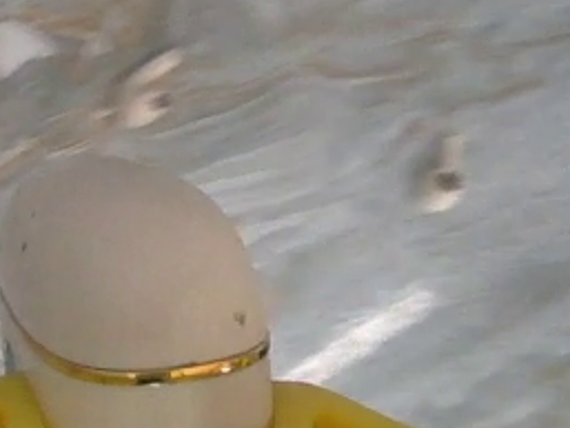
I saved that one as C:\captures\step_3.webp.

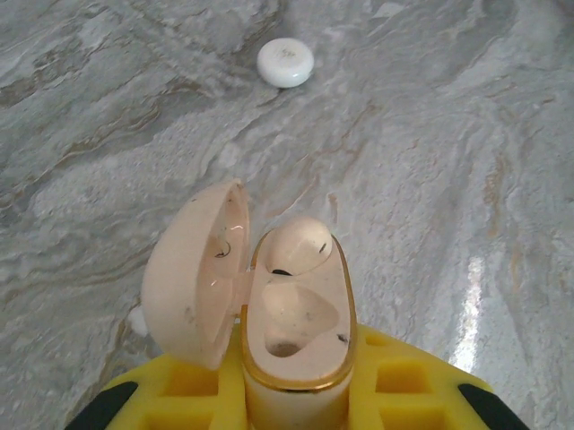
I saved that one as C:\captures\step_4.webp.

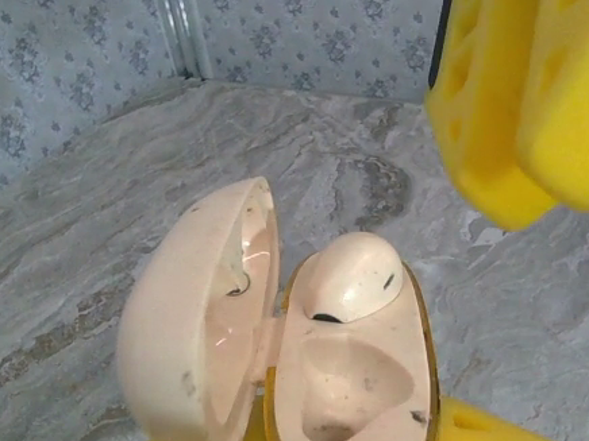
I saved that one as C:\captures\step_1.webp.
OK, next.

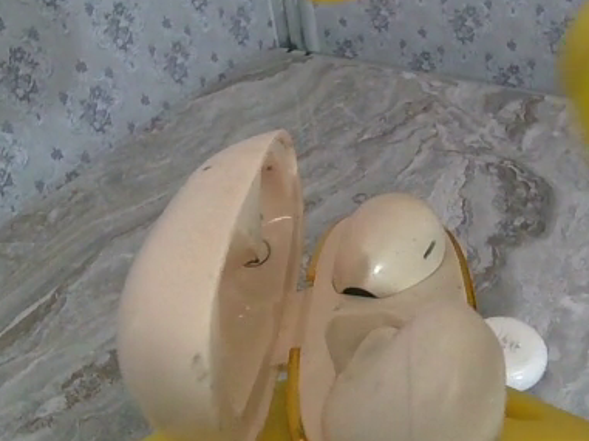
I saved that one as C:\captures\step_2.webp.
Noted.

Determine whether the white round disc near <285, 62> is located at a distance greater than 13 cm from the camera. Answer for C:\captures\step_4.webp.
Yes
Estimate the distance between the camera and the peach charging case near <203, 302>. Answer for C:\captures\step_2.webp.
Along the camera's viewing axis, the peach charging case near <203, 302> is 6.3 cm out.
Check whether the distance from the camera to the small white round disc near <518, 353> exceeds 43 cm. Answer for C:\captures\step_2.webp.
No
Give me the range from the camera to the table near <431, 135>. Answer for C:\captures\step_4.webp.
The distance from the camera to the table near <431, 135> is 28.9 cm.
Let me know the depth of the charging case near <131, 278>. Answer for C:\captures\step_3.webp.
The charging case near <131, 278> sits 7.7 cm from the camera.
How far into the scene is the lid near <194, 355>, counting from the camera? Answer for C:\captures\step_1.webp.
Seen from the camera, the lid near <194, 355> lies at a depth of 5.4 cm.
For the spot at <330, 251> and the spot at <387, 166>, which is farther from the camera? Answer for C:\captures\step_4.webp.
When the spot at <330, 251> and the spot at <387, 166> are compared by camera distance, the farther is the spot at <387, 166>.
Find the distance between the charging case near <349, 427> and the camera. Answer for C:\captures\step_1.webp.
Looking through the camera, the charging case near <349, 427> is about 6.6 cm away.
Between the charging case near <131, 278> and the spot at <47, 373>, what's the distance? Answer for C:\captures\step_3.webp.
Measured in 3D, the distance from the charging case near <131, 278> to the spot at <47, 373> is 1.2 cm.
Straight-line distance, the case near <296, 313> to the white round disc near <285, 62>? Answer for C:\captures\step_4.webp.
The real-world distance between the case near <296, 313> and the white round disc near <285, 62> is approximately 27.1 cm.
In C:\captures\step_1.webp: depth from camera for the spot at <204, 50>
The estimated depth of the spot at <204, 50> from the camera is 85.1 cm.
